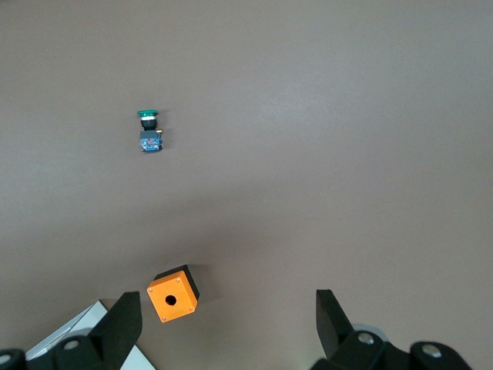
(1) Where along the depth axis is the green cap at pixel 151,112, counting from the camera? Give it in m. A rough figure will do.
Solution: 0.56 metres from the camera.
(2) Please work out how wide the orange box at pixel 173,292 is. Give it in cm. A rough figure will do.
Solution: It measures about 9 centimetres.
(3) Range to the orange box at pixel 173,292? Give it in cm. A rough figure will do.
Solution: 58 centimetres from the camera.
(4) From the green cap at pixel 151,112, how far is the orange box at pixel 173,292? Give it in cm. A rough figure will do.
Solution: About 35 centimetres, straight-line.
